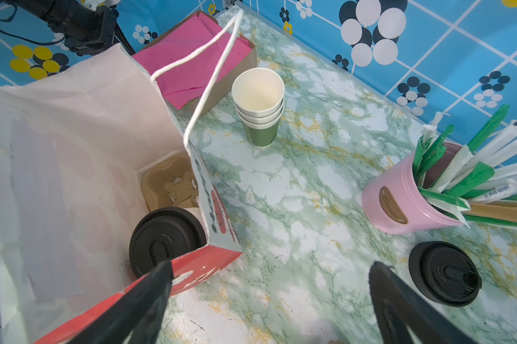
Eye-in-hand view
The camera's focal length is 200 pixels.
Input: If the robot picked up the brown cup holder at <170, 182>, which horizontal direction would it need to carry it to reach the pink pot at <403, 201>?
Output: Right.
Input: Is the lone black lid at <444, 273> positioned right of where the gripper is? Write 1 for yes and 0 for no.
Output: 1
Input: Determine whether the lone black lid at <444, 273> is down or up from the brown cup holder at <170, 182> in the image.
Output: Down.
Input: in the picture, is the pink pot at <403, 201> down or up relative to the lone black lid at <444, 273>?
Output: Up.
